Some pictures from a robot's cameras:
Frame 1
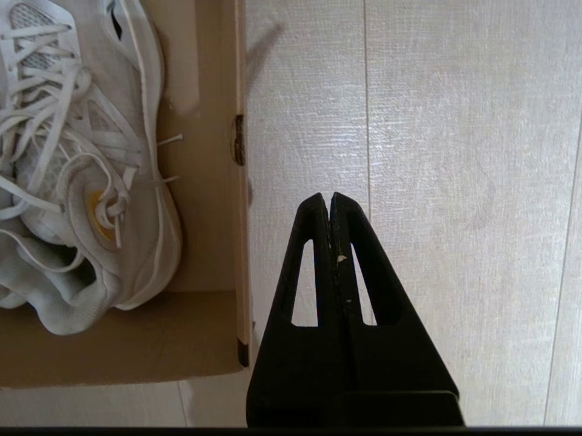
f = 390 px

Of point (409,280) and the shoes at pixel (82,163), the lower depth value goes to the shoes at pixel (82,163).
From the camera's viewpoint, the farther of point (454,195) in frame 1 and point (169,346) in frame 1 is point (454,195) in frame 1.
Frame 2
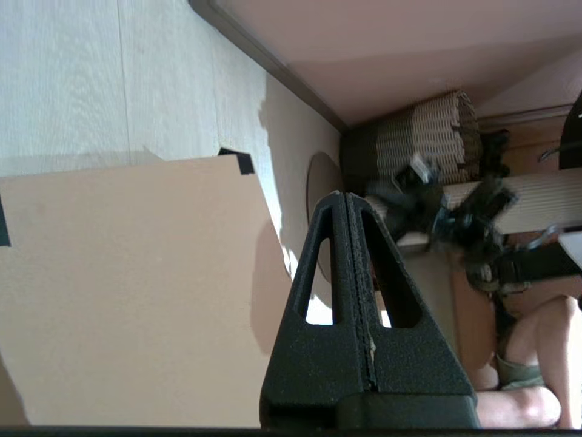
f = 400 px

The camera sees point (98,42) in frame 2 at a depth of 42.0 cm.
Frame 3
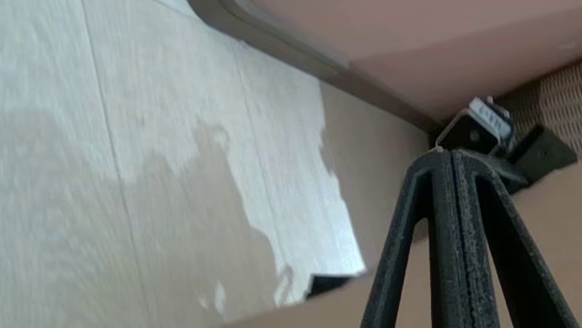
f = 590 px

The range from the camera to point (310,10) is 61.0 cm.
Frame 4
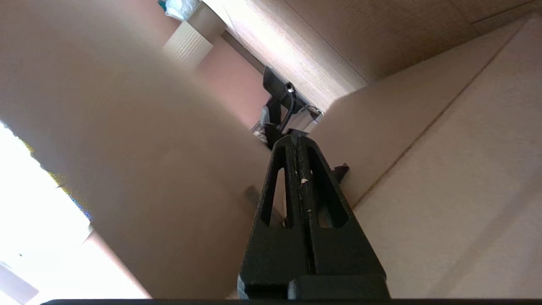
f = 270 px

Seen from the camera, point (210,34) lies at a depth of 116.8 cm.
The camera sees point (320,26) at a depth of 30.1 cm.
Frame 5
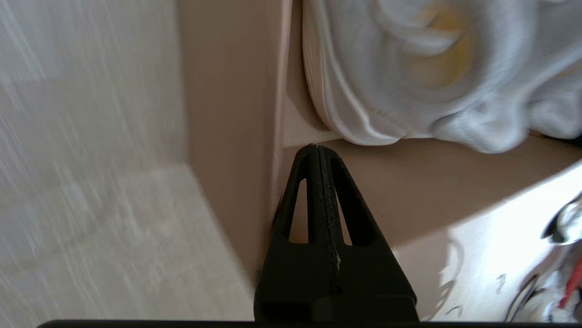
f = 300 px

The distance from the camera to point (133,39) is 16.4 cm.
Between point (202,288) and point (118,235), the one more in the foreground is point (118,235).
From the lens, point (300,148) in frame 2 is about 88.6 cm away.
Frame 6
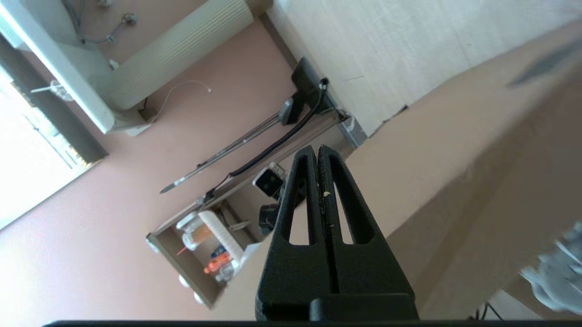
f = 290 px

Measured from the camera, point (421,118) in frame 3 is 104.6 cm away.
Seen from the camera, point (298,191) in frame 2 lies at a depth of 85.1 cm.
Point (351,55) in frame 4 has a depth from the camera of 30.5 cm.
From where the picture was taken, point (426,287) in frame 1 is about 39.1 cm away.
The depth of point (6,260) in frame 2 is 23.8 cm.
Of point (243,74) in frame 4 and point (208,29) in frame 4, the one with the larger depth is point (243,74) in frame 4.
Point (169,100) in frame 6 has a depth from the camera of 146.5 cm.
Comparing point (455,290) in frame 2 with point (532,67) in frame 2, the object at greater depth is point (455,290) in frame 2.
